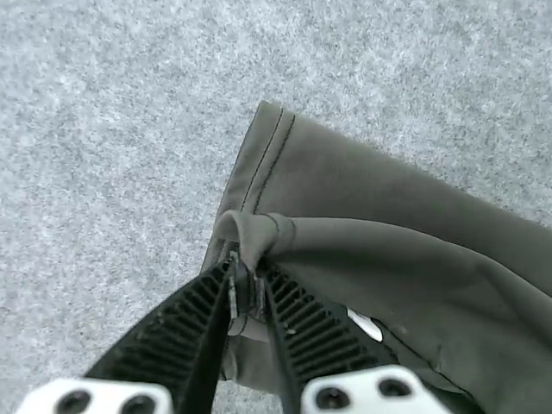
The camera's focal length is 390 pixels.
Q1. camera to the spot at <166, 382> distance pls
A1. 7.9 cm

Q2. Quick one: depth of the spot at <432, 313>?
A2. 18.4 cm

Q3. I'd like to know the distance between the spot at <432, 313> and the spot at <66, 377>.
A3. 18.4 cm

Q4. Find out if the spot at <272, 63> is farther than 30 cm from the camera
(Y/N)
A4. N

